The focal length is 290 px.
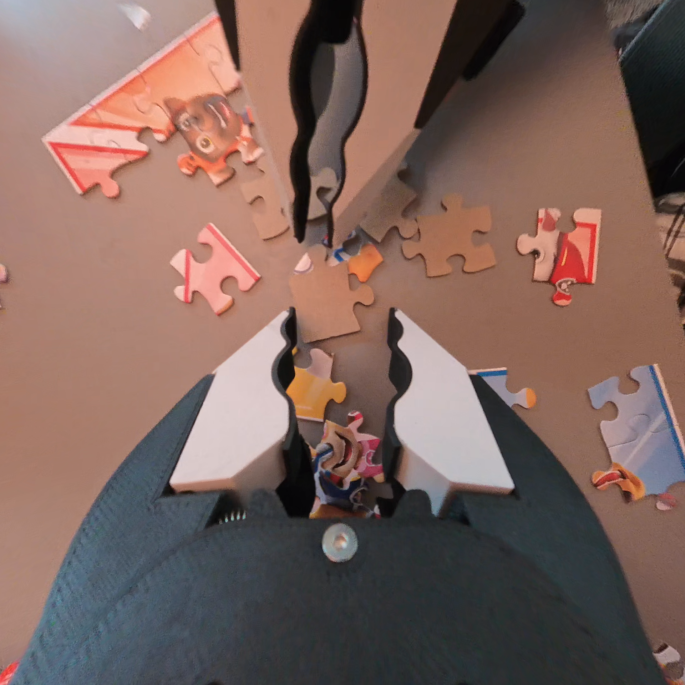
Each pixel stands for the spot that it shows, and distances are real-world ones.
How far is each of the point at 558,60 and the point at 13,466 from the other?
1.238 feet

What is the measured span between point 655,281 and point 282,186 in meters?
0.20

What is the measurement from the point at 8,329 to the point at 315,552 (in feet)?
0.73

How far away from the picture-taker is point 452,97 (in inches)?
6.15

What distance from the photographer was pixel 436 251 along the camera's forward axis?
15.6 cm

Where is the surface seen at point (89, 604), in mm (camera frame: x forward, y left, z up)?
(45, 40, -41)

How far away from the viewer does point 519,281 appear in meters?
0.16

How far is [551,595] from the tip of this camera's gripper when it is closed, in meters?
0.12

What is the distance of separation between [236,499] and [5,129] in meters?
0.25

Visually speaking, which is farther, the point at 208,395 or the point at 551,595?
the point at 208,395

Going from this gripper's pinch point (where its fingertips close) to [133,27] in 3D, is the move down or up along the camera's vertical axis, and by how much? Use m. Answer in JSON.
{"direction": "up", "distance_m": 0.159}

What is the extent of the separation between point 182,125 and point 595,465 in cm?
29.5

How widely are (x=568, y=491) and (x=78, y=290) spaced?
0.23m

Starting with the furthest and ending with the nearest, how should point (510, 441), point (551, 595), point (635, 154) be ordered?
point (635, 154)
point (510, 441)
point (551, 595)

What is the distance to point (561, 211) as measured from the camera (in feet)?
0.51

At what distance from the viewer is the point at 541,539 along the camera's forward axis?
0.05 metres

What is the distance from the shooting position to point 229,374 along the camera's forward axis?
0.09 meters

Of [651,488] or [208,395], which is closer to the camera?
[208,395]

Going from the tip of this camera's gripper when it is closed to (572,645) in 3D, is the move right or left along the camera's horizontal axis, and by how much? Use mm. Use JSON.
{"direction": "right", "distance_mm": 31}

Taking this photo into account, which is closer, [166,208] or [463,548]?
[463,548]

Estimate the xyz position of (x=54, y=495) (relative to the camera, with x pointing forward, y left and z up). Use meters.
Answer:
(0.165, 0.165, -0.088)

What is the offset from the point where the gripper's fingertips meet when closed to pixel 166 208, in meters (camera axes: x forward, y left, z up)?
(0.009, 0.099, 0.060)

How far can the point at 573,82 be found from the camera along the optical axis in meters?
0.15

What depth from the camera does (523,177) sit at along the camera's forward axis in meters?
0.16

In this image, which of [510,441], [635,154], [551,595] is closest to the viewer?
[551,595]

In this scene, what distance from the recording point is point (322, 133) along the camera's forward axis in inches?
6.24

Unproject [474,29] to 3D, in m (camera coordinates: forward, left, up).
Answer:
(0.077, -0.035, 0.084)
